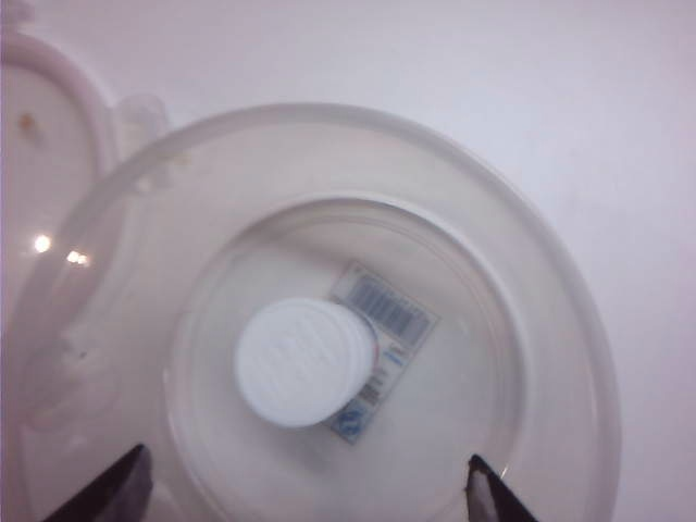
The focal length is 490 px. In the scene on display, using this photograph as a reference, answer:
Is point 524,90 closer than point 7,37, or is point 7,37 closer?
point 524,90

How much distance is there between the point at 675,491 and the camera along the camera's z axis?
16.6 cm

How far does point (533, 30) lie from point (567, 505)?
0.575 feet

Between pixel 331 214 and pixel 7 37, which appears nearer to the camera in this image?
pixel 331 214

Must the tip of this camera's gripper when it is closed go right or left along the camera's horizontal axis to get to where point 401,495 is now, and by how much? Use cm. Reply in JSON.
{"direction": "right", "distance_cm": 2.6}

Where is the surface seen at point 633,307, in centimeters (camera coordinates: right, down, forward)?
(9.8, 1.7, 17.5)

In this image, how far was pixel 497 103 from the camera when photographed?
0.633 feet

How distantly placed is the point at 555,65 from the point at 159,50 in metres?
0.169

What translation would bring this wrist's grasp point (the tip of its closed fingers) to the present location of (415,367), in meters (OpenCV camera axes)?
(0.032, 0.003, 0.090)

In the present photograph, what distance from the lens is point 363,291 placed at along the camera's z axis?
0.193 meters

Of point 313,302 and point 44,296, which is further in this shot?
point 44,296

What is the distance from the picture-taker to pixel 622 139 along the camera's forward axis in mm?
183

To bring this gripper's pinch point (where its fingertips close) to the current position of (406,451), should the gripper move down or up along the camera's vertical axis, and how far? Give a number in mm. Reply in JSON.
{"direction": "down", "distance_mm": 34}

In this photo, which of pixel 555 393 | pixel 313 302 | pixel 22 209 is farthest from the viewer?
pixel 22 209

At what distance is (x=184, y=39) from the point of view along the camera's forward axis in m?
0.222

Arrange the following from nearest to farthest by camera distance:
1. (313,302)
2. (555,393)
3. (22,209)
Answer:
(313,302) < (555,393) < (22,209)

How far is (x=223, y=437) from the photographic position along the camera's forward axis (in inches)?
7.72

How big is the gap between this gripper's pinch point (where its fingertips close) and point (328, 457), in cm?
10.0

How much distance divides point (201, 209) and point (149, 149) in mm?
37

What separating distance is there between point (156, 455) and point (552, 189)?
7.38 inches

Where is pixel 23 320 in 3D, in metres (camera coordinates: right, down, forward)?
(-0.144, 0.027, 0.217)

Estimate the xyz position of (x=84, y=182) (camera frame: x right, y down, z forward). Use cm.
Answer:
(-11.9, -3.4, 21.9)

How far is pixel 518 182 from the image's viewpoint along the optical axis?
188 millimetres

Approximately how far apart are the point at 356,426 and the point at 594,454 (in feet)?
0.275

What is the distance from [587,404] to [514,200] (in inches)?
3.03

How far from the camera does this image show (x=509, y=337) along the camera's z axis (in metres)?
0.181

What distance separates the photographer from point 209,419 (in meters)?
0.198
